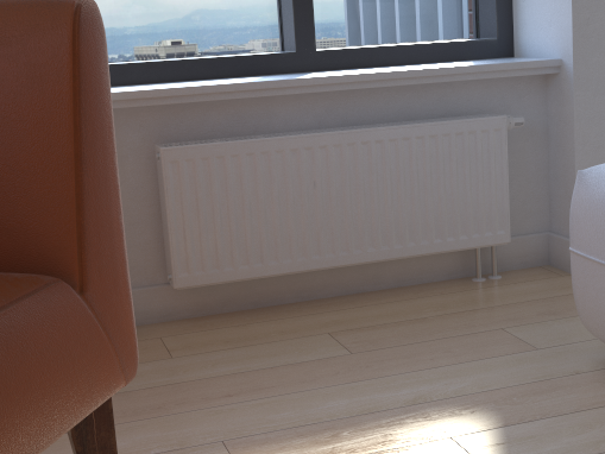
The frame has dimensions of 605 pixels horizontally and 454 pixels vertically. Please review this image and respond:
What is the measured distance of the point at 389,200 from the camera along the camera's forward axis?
2.77 meters

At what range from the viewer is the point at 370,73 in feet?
8.93

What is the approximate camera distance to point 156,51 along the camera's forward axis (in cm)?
296

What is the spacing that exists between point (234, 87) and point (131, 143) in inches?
11.7

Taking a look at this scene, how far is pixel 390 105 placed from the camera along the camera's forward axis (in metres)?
2.85

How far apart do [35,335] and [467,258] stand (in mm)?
1903

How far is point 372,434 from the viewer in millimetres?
1910

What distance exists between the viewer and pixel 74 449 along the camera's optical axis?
57.8 inches

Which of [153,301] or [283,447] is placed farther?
[153,301]

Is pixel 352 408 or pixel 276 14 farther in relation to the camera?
pixel 276 14

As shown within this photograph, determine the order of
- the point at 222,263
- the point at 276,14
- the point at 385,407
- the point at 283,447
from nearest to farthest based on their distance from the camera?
the point at 283,447 → the point at 385,407 → the point at 222,263 → the point at 276,14

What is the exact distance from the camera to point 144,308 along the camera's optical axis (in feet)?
8.97

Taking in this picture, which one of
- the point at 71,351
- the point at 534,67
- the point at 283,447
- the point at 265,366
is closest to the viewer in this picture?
the point at 71,351

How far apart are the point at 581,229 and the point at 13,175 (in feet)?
4.03

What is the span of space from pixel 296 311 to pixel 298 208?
27cm

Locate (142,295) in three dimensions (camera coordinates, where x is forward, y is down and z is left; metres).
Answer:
(2.73, 0.17, 0.41)

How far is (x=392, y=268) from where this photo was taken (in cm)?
291

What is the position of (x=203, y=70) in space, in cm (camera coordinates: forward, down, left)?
(288, -42, 27)

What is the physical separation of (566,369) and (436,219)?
0.75 meters

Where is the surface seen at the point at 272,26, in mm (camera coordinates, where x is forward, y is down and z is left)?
(3041, -576, 84)

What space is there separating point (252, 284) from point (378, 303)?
0.34 metres

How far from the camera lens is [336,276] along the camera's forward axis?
2868 mm

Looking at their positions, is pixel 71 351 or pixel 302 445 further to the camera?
pixel 302 445
